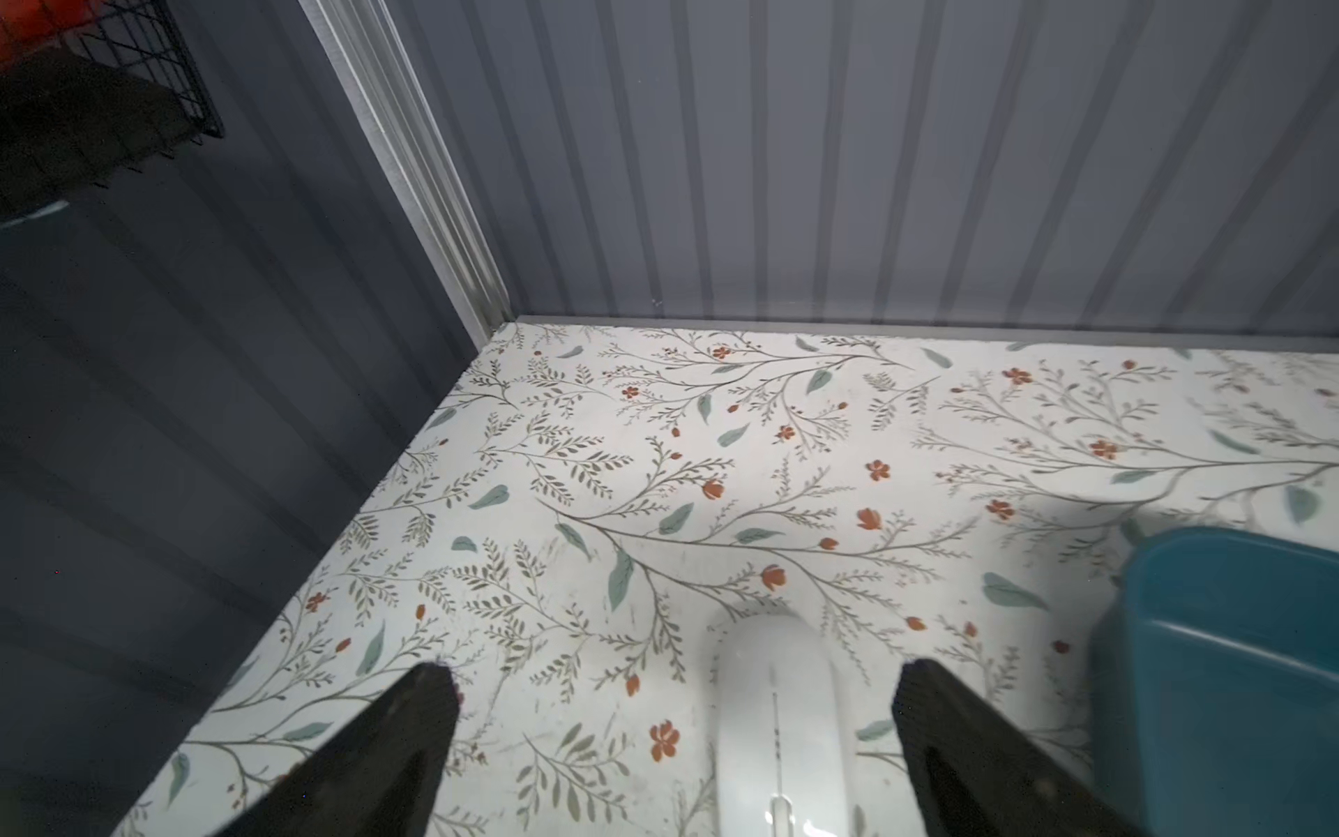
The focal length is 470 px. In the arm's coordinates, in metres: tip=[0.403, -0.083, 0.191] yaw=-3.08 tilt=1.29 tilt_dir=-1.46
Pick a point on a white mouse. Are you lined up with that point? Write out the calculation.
White mouse: at (780, 716)
Where the gripper would land, going straight down: (727, 833)
Offset right in the image ~ 0.029 m
Offset up in the image ~ 0.035 m
Image right, in the arm's axes = (cos(yaw), sin(yaw)) = (cos(-3.08), sin(-3.08)) = (-0.998, -0.062)
Image up, in the arm's axes = (-sin(yaw), cos(yaw)) = (0.062, -0.998)
Move = offset right * image right + offset up * image up = 0.029 * (-0.998, -0.062) + 0.035 * (0.062, -0.998) = (-0.027, -0.037) m
Target = tip + move = (0.403, -0.083) + (-0.027, -0.037) = (0.376, -0.120) m
Distance to move = sqrt((-0.027)**2 + (-0.037)**2) = 0.046 m
Lined up (within 0.02 m)? 0.046 >= 0.02, so no
